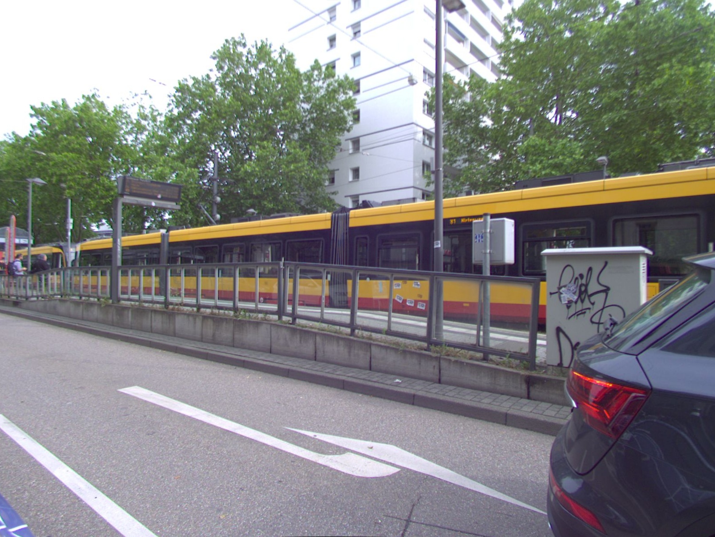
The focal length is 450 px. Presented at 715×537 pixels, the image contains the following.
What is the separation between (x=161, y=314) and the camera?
364 inches

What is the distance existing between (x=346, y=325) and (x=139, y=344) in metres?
4.99

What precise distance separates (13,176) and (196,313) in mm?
54704

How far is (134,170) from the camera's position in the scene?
39.2m

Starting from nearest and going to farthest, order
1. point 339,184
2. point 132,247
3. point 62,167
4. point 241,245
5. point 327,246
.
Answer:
1. point 327,246
2. point 241,245
3. point 132,247
4. point 62,167
5. point 339,184

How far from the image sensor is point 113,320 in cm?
1068

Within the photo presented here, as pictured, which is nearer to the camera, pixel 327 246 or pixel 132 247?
pixel 327 246

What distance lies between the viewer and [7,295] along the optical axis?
17.1m

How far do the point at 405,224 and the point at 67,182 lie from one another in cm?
3664

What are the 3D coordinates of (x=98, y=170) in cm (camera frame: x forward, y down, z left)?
(3984, -875, 2379)

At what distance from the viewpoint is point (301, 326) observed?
22.2 feet

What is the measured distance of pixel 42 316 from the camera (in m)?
13.6

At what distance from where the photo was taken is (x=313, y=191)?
1514 inches

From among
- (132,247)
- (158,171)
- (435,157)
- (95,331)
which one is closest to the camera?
(435,157)

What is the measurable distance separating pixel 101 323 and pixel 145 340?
326cm

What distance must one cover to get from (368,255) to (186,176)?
2519cm

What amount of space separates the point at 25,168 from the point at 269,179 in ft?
82.3

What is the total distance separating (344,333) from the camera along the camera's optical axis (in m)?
6.24

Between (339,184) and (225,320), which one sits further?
(339,184)

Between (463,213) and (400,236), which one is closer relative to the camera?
(463,213)

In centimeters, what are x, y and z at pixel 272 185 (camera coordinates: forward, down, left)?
(3460, -635, 667)

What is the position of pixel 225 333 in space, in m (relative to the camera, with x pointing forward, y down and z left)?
(7.77, 1.11, 2.32)

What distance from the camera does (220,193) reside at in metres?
42.3
